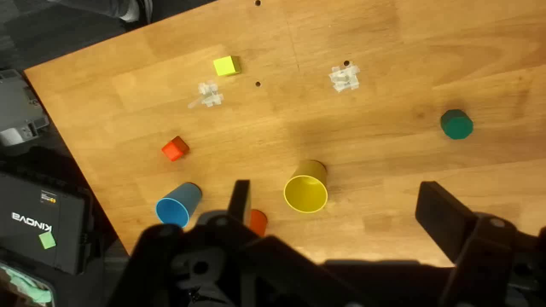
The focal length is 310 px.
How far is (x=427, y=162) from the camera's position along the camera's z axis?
55.2 cm

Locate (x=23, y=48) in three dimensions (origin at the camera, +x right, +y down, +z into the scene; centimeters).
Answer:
(-124.6, -53.0, 155.7)

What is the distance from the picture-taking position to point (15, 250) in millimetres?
1610

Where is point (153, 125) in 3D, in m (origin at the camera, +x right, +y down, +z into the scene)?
(-0.257, -0.064, 0.665)

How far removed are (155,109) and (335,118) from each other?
1.205 ft

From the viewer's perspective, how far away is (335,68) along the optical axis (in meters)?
0.523

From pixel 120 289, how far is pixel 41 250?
192.2 centimetres

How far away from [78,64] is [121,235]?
45.2 centimetres

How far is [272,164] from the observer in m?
0.634

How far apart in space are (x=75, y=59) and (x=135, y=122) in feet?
0.555

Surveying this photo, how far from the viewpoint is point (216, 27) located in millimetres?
544

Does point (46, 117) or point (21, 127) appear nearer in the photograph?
point (21, 127)

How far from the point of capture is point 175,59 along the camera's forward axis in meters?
0.588

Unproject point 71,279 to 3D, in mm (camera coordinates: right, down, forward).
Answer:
(-1144, 702, 1768)

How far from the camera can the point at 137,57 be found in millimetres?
605

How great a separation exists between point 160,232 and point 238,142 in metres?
0.530

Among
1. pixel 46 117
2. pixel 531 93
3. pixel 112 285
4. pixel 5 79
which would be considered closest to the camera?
pixel 531 93

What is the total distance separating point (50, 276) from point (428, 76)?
195.4 cm

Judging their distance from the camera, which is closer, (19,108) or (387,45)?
(387,45)

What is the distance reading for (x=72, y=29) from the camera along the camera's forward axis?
1.443 meters

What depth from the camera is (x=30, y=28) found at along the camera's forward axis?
4.918 feet

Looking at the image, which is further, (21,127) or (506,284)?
(21,127)

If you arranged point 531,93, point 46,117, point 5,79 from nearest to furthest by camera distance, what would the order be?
point 531,93 → point 5,79 → point 46,117
